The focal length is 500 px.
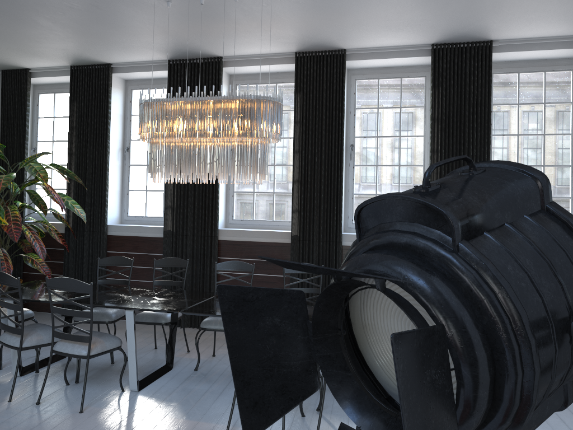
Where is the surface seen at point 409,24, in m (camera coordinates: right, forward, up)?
(1.20, 4.82, 1.66)

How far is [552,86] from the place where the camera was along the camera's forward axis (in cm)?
546

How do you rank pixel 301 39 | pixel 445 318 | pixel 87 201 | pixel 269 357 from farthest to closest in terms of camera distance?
pixel 87 201
pixel 301 39
pixel 269 357
pixel 445 318

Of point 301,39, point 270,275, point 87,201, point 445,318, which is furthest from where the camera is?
point 87,201

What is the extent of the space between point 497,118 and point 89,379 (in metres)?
4.92

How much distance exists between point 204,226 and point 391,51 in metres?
3.00

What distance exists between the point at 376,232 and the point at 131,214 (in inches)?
258

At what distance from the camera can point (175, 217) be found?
6119 mm

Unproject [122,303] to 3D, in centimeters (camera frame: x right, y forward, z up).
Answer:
(-132, 398, -87)

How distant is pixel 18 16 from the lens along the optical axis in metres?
4.88

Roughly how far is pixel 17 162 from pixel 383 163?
4.92 m

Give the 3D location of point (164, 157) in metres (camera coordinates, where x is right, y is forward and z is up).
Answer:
(-1.01, 4.10, 0.31)

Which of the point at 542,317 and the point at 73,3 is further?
the point at 73,3

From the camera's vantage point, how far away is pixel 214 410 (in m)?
3.63

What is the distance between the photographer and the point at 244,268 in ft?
16.1

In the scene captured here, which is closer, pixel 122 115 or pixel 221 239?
pixel 221 239

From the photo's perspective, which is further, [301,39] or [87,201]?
[87,201]

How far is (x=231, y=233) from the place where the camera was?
6012 mm

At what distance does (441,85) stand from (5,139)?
576 cm

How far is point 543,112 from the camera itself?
5.46 m

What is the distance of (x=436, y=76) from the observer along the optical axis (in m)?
5.34

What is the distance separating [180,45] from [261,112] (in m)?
2.22

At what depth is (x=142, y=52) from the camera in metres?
5.93
